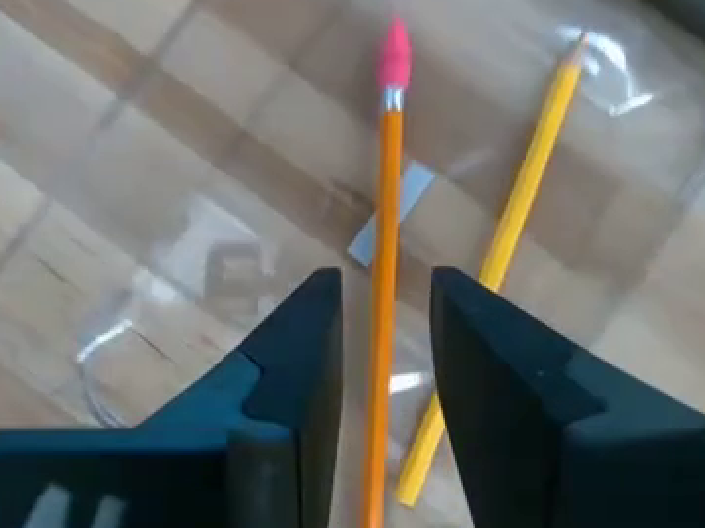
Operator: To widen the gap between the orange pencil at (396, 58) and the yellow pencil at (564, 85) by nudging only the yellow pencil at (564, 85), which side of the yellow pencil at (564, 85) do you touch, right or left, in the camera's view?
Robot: Left
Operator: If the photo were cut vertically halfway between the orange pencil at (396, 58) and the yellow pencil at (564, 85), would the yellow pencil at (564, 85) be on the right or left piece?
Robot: Right
